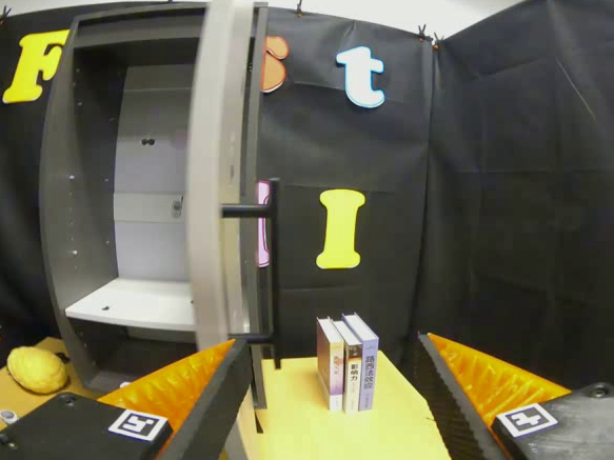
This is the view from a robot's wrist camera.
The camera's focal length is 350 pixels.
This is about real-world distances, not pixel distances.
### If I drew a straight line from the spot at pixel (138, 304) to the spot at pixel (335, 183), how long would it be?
Approx. 733 mm

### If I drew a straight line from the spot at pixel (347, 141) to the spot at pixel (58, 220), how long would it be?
Approx. 889 mm

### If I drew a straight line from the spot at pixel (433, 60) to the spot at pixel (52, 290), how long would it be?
Approx. 1447 mm

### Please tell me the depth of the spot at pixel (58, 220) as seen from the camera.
Approx. 487 mm

